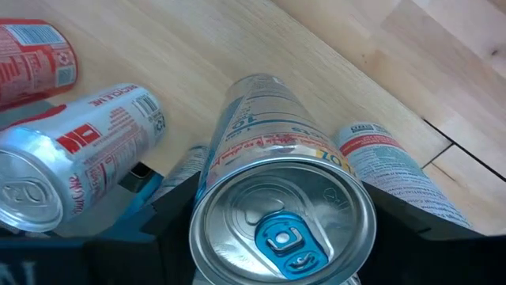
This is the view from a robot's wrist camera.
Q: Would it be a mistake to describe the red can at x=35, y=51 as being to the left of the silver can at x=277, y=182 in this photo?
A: no
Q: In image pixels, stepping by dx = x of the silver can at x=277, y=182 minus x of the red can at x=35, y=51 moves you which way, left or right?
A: right
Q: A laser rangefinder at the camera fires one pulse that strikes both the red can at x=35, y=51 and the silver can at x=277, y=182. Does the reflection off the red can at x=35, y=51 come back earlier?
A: no
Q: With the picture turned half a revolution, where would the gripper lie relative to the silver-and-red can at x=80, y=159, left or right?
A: left
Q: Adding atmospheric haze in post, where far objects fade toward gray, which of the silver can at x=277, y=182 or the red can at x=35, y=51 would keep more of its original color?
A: the silver can
